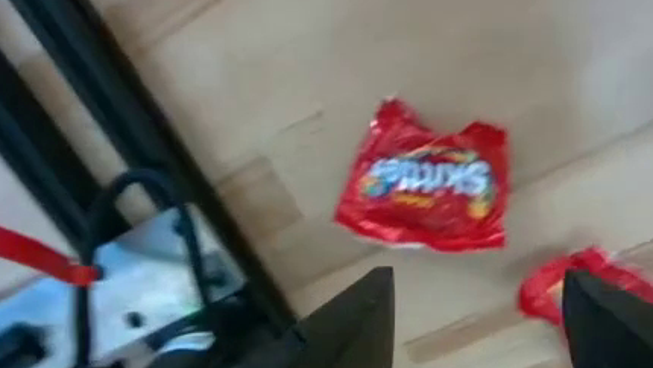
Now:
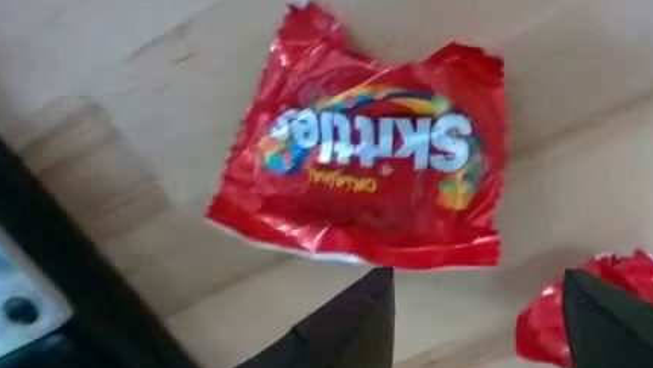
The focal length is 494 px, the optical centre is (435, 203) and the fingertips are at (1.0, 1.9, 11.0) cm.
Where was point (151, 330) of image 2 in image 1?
[282, 300]
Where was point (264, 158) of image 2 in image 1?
[366, 188]
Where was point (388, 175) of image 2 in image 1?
[439, 197]
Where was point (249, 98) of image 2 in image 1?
[356, 153]
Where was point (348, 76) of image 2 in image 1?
[417, 140]
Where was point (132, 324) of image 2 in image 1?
[273, 294]
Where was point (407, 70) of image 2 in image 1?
[451, 137]
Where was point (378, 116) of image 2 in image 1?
[436, 162]
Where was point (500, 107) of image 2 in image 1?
[505, 157]
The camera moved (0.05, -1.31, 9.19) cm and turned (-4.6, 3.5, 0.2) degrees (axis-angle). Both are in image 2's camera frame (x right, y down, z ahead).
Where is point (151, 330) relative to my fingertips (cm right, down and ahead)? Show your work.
Same point in image 1: (282, 300)
Lens distortion: small
With the camera's turn undone = (282, 300) rotated by (4.6, -3.5, -0.2) degrees = (251, 262)
Shift in x = 251 - 151 = 100 px
Pixels from centre = 251 - 435 = -184 px
Depth = (focal length * move right - pixels from centre * move ahead) / shift = (494 * 0.05 - (-184) * 9.19) / 100 = (24.7 - (-1690.96)) / 100 = 1715.66 / 100 = 17.2 cm
Right of the camera: about -10.1 cm
Down from the camera: about 4.4 cm
Offset = (right, down, depth) - fingertips = (-10.1, 4.4, 17.2) - (1.0, 1.9, 11.0) = (-11.1, 2.5, 6.2) cm
Between the fingers? no
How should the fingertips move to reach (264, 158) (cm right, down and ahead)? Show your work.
Same point in image 1: (366, 188)
Lens distortion: small
With the camera's turn undone = (366, 188) rotated by (4.6, -3.5, -0.2) degrees = (334, 148)
Shift in x = 334 - 264 = 70 px
Pixels from centre = 334 - 435 = -101 px
Depth = (focal length * move right - pixels from centre * move ahead) / shift = (494 * 0.05 - (-101) * 9.19) / 70 = (24.7 - (-928.19)) / 70 = 952.89 / 70 = 13.6 cm
Right of the camera = (x - centre x) * depth / focal length = (264 - 435) * 13.6 / 494 = -4.7 cm
Down from the camera = (y - centre y) * depth / focal length = (158 - 203) * 13.6 / 494 = -1.2 cm
Offset = (right, down, depth) - fingertips = (-4.7, -1.2, 13.6) - (1.0, 1.9, 11.0) = (-5.7, -3.1, 2.6) cm
Between the fingers? no
